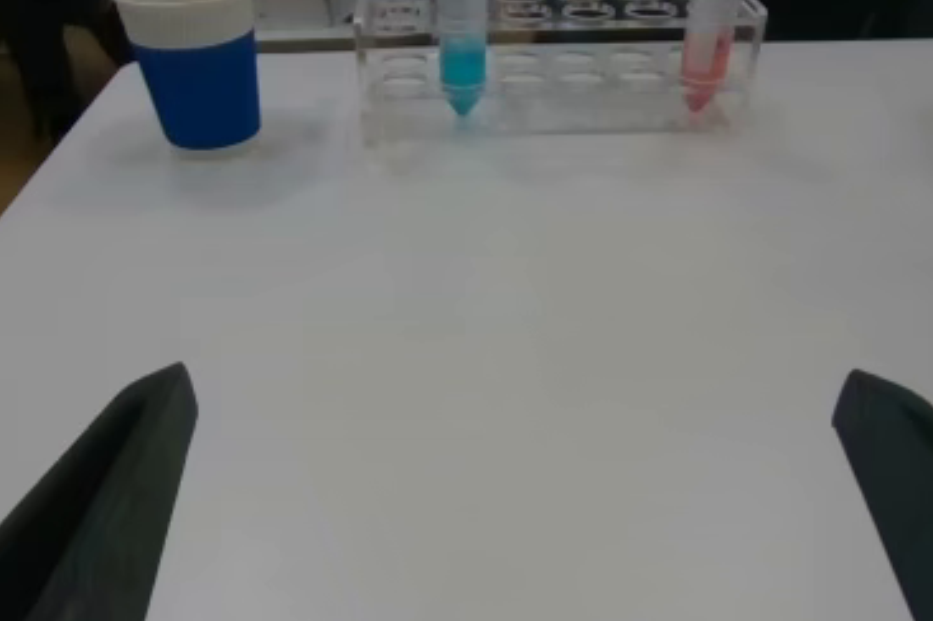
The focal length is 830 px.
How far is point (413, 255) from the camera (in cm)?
41.4
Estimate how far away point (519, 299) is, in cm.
38.6
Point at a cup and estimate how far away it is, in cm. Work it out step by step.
Location: (207, 34)
Opposite edges: (141, 63), (256, 57)
Span in the image = sqrt((256 - 141)^2 + (63 - 57)^2) = 115 px
Physical span: about 6.3 cm
Depth = focal length * physical span / span in the image = 830 * 6.3 / 115 = 45.5 cm
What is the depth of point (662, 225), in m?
0.433
